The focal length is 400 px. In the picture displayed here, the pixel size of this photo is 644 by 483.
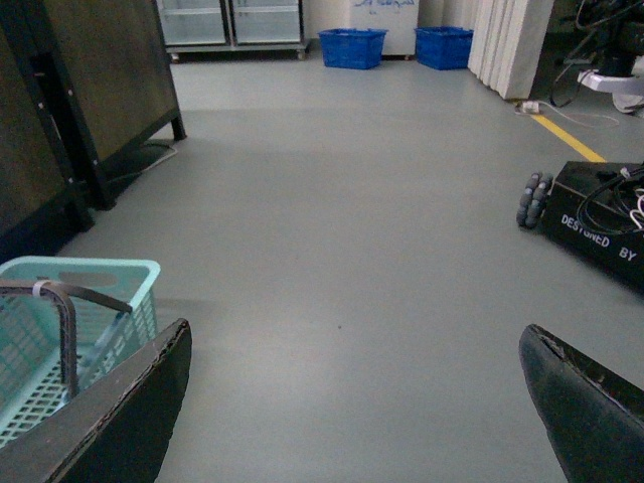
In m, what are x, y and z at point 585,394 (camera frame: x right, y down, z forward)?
(0.051, 0.029, 0.077)

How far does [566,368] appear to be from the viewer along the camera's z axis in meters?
0.082

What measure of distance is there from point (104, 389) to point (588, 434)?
0.302ft

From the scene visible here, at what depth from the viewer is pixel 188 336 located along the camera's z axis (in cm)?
9.9

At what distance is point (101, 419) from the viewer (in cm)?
6.6

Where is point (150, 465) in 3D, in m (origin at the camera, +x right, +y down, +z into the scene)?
(-0.035, 0.045, 0.081)

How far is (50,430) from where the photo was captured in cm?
6.4

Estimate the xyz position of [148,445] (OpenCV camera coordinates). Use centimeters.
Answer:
(-3.5, 4.0, 7.9)

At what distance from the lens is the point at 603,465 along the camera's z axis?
2.92 inches

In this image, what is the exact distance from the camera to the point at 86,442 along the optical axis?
6.2 cm

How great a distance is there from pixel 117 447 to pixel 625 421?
0.089 m

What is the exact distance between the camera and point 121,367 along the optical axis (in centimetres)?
7.8

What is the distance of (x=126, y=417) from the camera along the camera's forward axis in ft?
0.233

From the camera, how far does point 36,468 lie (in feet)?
0.187
